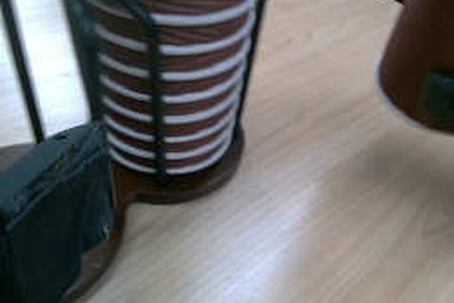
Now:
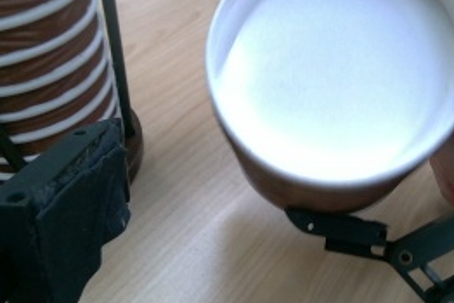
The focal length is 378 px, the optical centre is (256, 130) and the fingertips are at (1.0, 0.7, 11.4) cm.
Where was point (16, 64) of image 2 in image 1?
[192, 55]
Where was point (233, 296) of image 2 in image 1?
[321, 301]
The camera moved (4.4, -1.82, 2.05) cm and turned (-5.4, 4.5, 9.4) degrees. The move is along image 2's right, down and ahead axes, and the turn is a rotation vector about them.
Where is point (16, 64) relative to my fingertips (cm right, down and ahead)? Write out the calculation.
Same point in image 1: (192, 55)
Lens distortion: small
Without the rotation = (192, 55) rotated by (5.4, -4.5, -9.4) degrees = (144, 30)
Parallax in x = 144 − 16 = 128 px
Pixels from centre = 144 − 256 = -112 px
Depth = (focal length × move right − pixels from centre × move ahead) / parallax = (378 × 4.4 − (-112) × 2.05) / 128 = (1663.2 − (-229.6)) / 128 = 1892.8 / 128 = 14.8 cm
Right of the camera = (x − centre x) × depth / focal length = (16 − 256) × 14.8 / 378 = -9.4 cm
Down from the camera = (y − centre y) × depth / focal length = (64 − 130) × 14.8 / 378 = -2.6 cm
From the fingertips = (right, down, depth) − fingertips = (-9.4, -2.6, 14.8) − (1.0, 0.7, 11.4) = (-10.4, -3.3, 3.4) cm
Between the fingers? no
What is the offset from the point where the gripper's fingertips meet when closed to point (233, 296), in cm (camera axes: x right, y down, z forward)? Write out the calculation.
Same point in image 1: (321, 301)
Lens distortion: small
Without the rotation = (321, 301) rotated by (5.4, -4.5, -9.4) degrees = (312, 248)
Parallax in x = 312 − 233 = 79 px
Pixels from centre = 312 − 256 = 56 px
Depth = (focal length × move right − pixels from centre × move ahead) / parallax = (378 × 4.4 − 56 × 2.05) / 79 = (1663.2 − 114.8) / 79 = 1548.4 / 79 = 19.6 cm
Right of the camera = (x − centre x) × depth / focal length = (233 − 256) × 19.6 / 378 = -1.2 cm
Down from the camera = (y − centre y) × depth / focal length = (296 − 130) × 19.6 / 378 = 8.6 cm
From the fingertips = (right, down, depth) − fingertips = (-1.2, 8.6, 19.6) − (1.0, 0.7, 11.4) = (-2.2, 7.9, 8.2) cm
Between the fingers? no
